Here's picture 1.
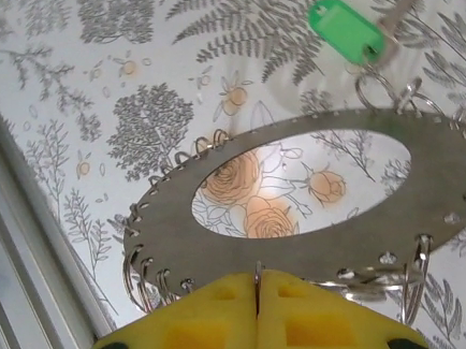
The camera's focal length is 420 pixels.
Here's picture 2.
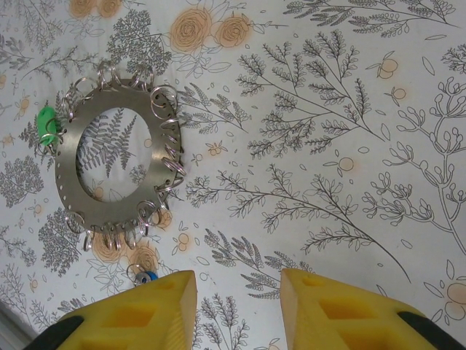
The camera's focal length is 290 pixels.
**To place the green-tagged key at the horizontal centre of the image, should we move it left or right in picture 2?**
right

